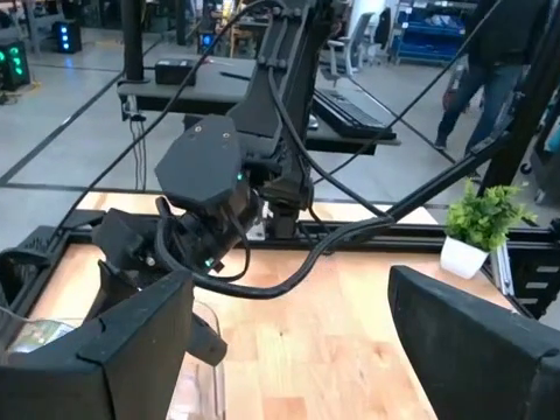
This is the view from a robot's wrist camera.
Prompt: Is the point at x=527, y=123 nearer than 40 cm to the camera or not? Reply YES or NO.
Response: NO

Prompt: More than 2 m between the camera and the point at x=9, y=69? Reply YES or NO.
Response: YES

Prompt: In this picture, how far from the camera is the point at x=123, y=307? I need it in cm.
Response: 7.7 cm

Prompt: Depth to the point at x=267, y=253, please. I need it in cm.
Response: 65.6 cm

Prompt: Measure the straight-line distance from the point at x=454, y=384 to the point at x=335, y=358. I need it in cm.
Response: 43.4 cm

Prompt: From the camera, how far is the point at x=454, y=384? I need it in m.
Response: 0.079 m

